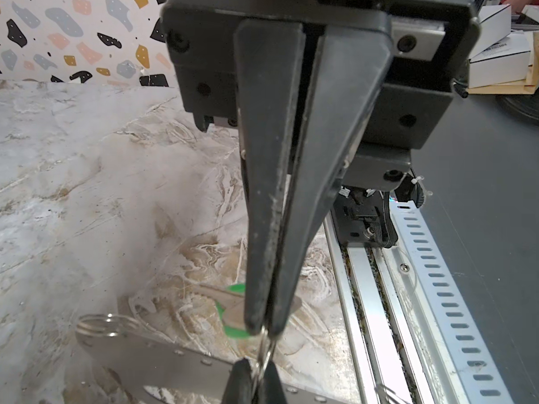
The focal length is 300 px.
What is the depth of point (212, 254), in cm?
33.8
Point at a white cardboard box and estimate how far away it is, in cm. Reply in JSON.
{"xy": [501, 65], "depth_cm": 58.7}
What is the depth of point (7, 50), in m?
0.581
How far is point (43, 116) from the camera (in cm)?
48.5
